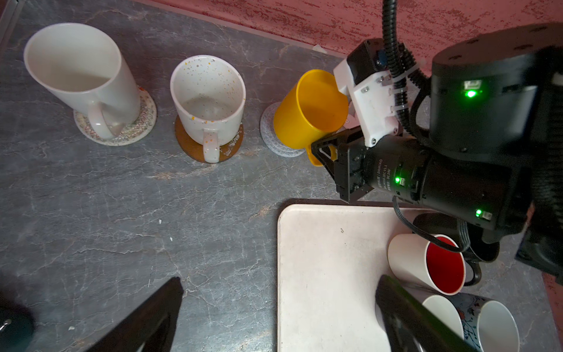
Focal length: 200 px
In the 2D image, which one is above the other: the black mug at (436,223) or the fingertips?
The black mug at (436,223) appears above the fingertips in the 2D image.
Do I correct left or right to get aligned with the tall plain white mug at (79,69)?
Left, no doubt.
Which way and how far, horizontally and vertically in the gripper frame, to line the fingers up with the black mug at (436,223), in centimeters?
To line the gripper up with the black mug at (436,223) in its own frame, it should move 29.4 centimetres to the right and 15.6 centimetres down.
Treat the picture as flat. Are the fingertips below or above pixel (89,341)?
In the picture, the fingertips are above pixel (89,341).
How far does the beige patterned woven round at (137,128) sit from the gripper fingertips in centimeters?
My estimate: 32.7 centimetres.
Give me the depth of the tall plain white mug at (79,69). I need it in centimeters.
Somewhere near 25.1 centimetres.
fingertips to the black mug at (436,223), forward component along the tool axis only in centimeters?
About 22.8 centimetres along the axis.
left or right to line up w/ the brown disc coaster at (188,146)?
Pretty sure it's left.
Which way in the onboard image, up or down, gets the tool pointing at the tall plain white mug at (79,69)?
It has to go up to point at the tall plain white mug at (79,69).
